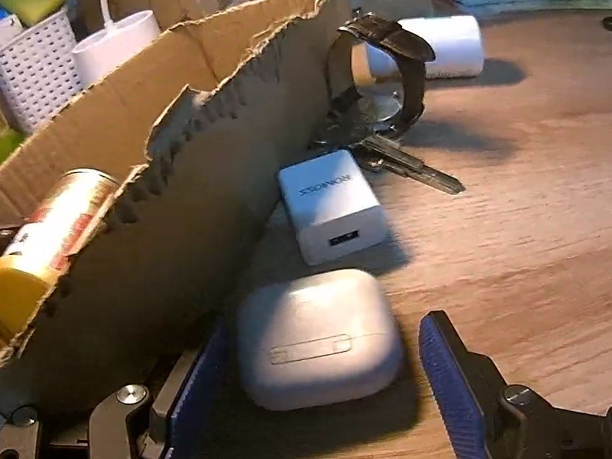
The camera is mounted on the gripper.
Query: Sorting the white charger and the wristwatch by pixel row counted from the top, largest first, which ends up first in the list: the wristwatch or the white charger?
Result: The white charger.
Query: If you read the image row by row starting at the top edge, which of the wristwatch or the white charger comes up first?
Result: The wristwatch.
